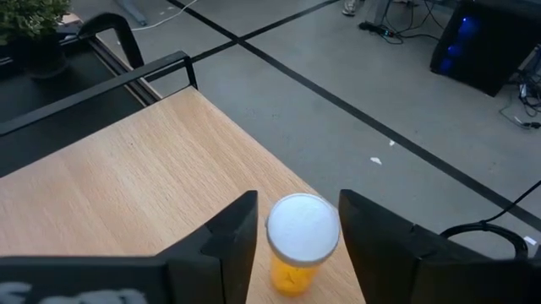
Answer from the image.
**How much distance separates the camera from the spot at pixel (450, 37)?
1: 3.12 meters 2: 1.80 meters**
2: 1.80 meters

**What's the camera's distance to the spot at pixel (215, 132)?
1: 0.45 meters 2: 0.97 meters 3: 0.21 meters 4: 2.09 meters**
3: 0.21 meters

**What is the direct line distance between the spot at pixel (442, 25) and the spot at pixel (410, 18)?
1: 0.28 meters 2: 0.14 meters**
1: 0.28 meters

